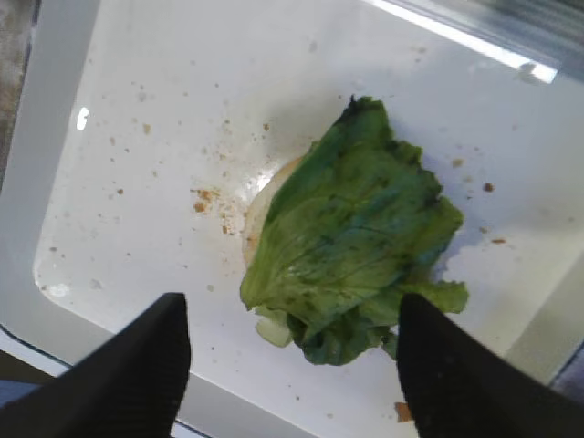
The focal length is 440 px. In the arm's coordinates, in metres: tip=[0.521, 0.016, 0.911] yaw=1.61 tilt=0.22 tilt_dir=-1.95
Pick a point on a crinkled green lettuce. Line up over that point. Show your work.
Crinkled green lettuce: at (359, 224)
Going straight down, the gripper lands at: (318, 259)
Gap right in the image ≈ 0.014 m
Gap up in the image ≈ 0.012 m
Image right, in the arm's axes = (cos(yaw), sin(yaw)) = (cos(1.61), sin(1.61)) = (-0.039, 0.999)
Image up, in the arm's axes = (-sin(yaw), cos(yaw)) = (-0.999, -0.039)
Move = gap right × image right + gap up × image up = 0.014 × (-0.039, 0.999) + 0.012 × (-0.999, -0.039) = (-0.013, 0.014) m
Target = tip + move = (0.521, 0.016) + (-0.013, 0.014) = (0.508, 0.030) m
Distance to move = √((-0.013)² + 0.014²) = 0.019 m
Lined up already (within 0.02 m)? 0.019 < 0.02, so yes
